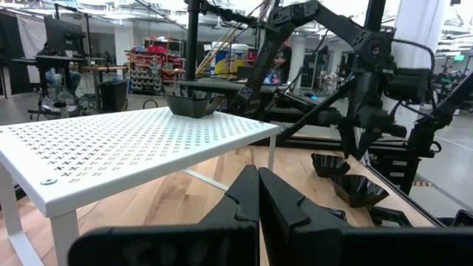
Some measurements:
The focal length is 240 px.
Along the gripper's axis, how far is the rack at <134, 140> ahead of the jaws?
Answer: Still 6.4 inches.
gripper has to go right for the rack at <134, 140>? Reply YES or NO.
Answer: NO
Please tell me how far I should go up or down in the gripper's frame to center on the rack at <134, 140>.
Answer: Move the gripper 1.8 inches down.
